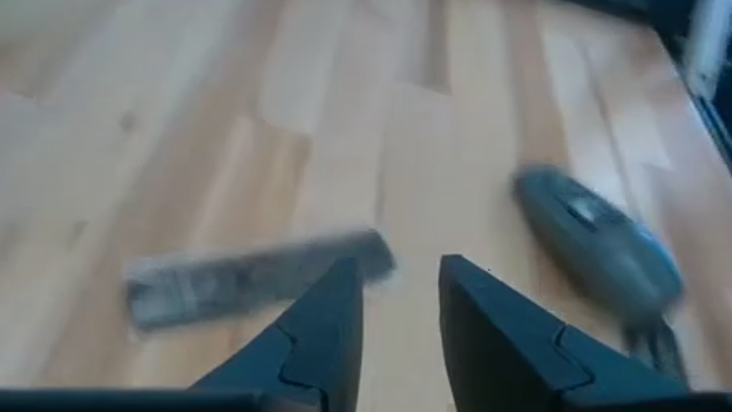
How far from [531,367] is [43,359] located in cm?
21.0

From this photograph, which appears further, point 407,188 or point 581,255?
point 407,188

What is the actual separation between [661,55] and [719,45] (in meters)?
0.05

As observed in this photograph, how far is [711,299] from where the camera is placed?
324 mm

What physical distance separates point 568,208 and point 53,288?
0.26 m

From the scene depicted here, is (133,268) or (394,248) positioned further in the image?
(394,248)

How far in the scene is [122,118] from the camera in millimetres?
297

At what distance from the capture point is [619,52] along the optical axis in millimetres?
504

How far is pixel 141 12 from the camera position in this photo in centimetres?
36.2

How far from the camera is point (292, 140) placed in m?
0.32

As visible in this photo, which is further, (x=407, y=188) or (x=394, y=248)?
(x=407, y=188)

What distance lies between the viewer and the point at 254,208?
28.2cm

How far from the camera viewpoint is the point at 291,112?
13.24 inches

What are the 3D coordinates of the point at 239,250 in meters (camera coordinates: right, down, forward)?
(-0.062, 0.021, 0.263)

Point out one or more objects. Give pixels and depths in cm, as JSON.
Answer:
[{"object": "silver sachet", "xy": [256, 276], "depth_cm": 25.7}]

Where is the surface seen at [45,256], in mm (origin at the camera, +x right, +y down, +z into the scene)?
(-142, 22, 236)

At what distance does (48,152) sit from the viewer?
0.888ft

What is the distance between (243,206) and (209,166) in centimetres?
3.2
